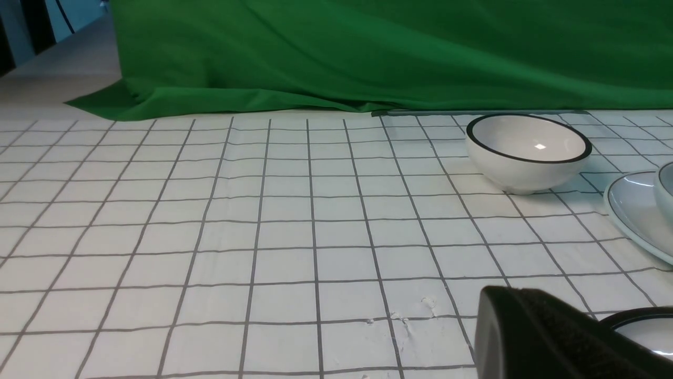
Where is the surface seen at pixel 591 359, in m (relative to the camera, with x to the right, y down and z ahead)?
(0.045, 0.029, 0.085)

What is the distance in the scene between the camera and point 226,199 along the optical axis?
0.445m

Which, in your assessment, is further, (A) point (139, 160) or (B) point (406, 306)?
(A) point (139, 160)

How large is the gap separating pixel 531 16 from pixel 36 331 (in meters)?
0.609

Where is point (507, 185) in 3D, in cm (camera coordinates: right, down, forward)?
(15.7, -0.9, 44.3)

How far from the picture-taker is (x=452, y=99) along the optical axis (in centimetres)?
63.4

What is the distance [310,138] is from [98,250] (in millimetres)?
268

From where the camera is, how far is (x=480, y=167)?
449 mm

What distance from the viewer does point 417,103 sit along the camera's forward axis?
0.630m

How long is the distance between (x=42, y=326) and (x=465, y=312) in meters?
0.279

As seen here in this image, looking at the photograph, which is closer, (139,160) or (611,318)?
(611,318)

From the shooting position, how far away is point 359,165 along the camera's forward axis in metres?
0.507

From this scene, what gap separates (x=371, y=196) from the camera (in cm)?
45.5

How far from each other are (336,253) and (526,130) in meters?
0.252

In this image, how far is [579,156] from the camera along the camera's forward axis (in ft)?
1.385

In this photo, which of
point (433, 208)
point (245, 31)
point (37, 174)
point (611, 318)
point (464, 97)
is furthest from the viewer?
point (464, 97)

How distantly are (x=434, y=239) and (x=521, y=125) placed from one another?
182mm

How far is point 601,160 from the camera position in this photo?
1.730 ft

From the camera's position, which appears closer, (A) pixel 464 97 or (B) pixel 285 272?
(B) pixel 285 272

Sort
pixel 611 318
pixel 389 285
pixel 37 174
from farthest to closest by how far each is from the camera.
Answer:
1. pixel 37 174
2. pixel 389 285
3. pixel 611 318

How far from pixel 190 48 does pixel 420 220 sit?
1.172ft

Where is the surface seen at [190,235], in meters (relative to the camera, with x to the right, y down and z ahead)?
(-0.123, 0.033, 0.396)

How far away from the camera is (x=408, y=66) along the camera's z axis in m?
0.610
